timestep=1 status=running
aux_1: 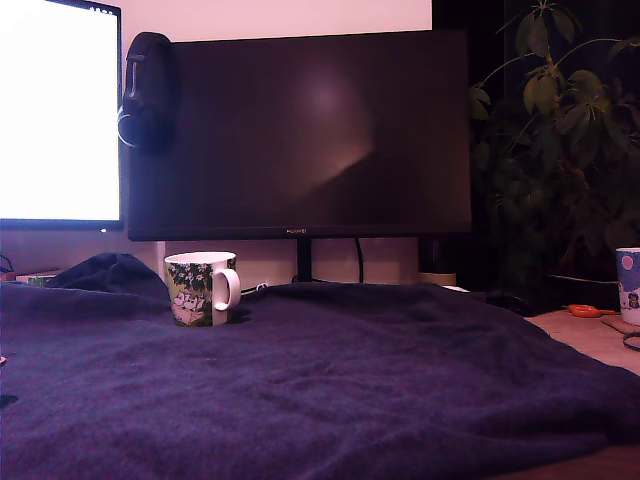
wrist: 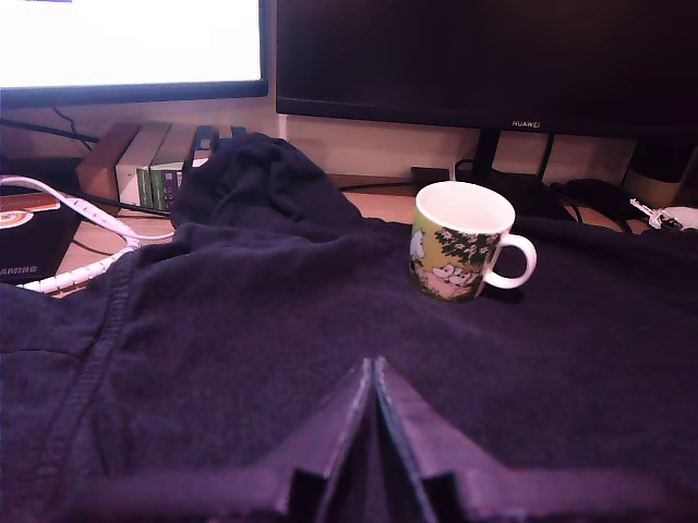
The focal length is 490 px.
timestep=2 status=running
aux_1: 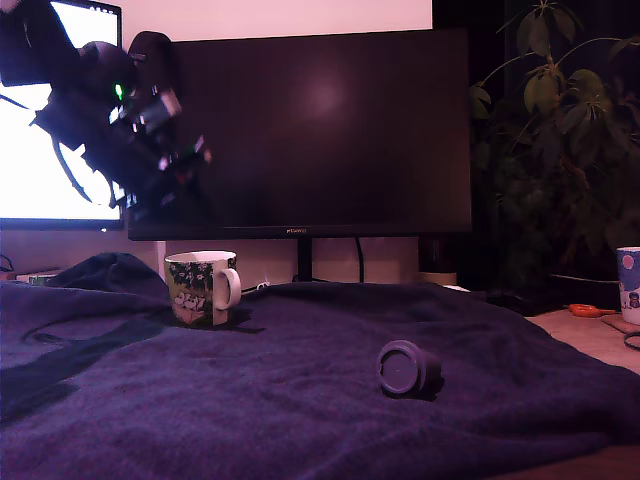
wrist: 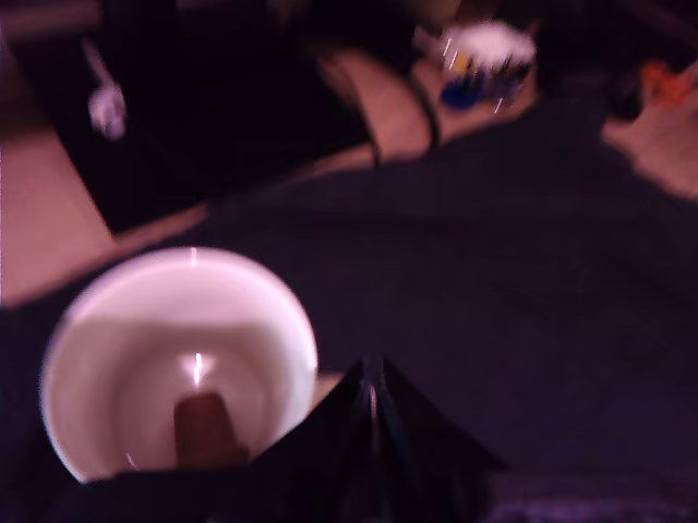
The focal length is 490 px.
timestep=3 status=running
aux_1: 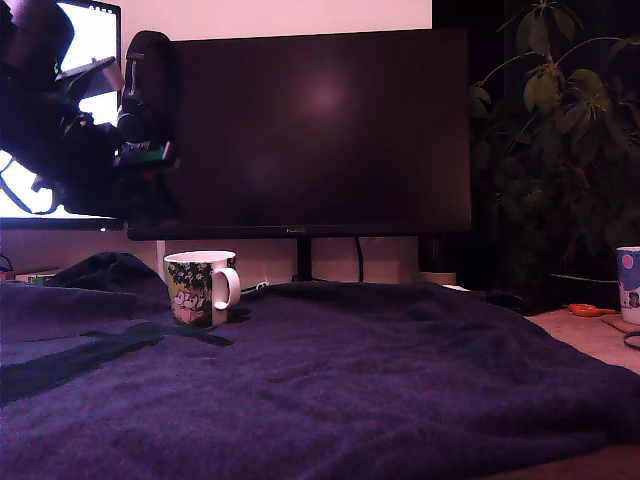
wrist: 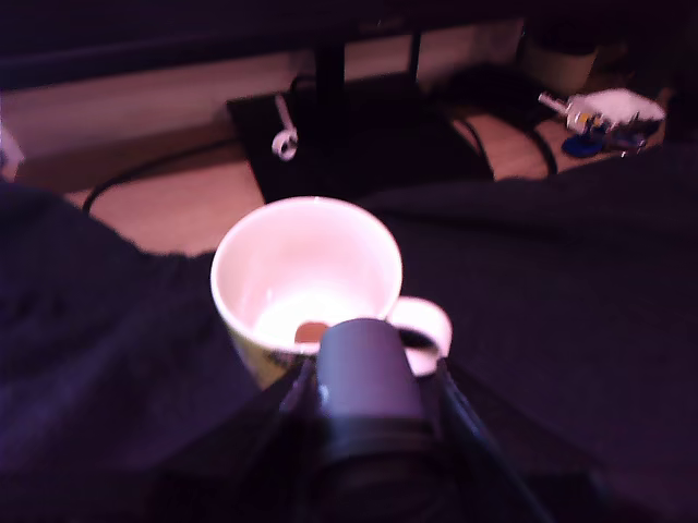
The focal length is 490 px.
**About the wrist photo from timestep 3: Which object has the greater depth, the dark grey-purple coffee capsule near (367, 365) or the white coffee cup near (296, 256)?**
The white coffee cup.

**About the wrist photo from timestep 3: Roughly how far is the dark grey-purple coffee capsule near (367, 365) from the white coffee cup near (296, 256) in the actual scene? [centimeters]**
Approx. 15.2 cm.

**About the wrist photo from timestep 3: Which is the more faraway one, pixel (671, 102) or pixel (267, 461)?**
Pixel (671, 102).

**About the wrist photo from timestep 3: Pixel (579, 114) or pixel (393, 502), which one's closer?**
Pixel (393, 502).

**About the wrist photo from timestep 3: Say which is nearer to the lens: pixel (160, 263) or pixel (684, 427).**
Pixel (684, 427).

